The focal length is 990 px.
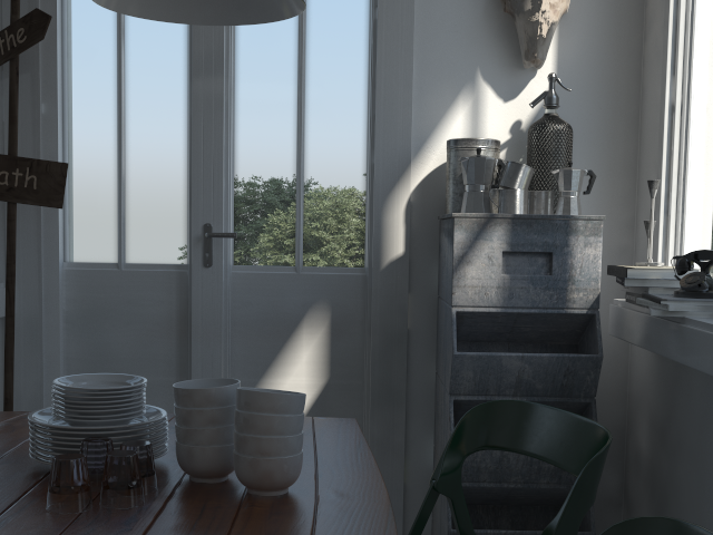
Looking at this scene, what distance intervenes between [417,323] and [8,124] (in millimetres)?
1749

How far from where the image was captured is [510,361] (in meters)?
3.26

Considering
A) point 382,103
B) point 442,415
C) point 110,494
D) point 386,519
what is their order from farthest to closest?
point 110,494 > point 382,103 > point 442,415 > point 386,519

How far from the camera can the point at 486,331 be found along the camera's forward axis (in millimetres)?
3469

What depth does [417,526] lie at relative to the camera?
2.75m

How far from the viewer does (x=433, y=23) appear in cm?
393

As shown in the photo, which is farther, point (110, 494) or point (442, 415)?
point (110, 494)

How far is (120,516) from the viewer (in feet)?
5.88

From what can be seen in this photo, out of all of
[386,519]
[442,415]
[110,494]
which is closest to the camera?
[386,519]

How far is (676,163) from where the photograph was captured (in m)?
3.57

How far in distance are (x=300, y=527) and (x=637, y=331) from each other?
1866 millimetres

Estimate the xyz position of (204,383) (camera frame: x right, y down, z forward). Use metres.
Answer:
(-0.33, 0.25, 2.15)

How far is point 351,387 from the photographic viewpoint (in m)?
4.03

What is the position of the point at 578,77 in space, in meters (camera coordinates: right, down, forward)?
(0.88, -0.75, 3.94)

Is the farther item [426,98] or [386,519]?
[426,98]

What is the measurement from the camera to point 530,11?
149 inches

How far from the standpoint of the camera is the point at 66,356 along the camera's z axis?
13.2ft

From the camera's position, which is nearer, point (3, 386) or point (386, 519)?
point (386, 519)

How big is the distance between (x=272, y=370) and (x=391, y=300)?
0.57 meters

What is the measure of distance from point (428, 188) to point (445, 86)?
406 mm

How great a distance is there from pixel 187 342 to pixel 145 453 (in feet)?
16.7

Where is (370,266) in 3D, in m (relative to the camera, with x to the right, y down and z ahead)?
(0.06, 0.00, 3.98)

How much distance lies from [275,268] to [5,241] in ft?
3.55
